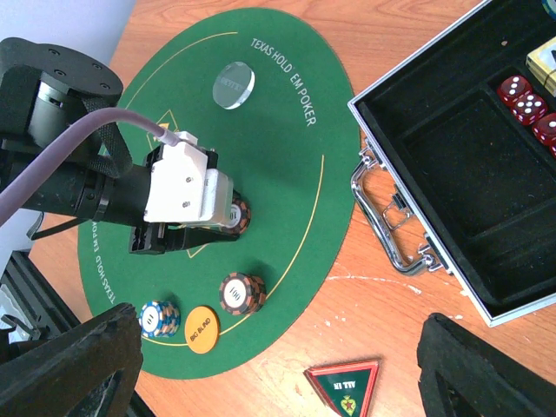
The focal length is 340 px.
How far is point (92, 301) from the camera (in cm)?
49.5
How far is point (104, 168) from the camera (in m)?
0.260
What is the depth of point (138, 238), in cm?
31.8
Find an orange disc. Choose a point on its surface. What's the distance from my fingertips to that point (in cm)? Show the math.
Where the fingertips would meet: at (282, 322), depth: about 9.6 cm
Orange disc: at (201, 323), depth: about 36.9 cm
Ahead = object depth - fingertip depth = 36.9 - 9.6 = 27.3 cm
Right of the fingertips: about -8.4 cm
Down from the fingertips: about 9.5 cm
Straight-line distance = sqrt(ahead^2 + right^2 + down^2) = sqrt(27.3^2 + (-8.4)^2 + 9.5^2) = 30.1 cm
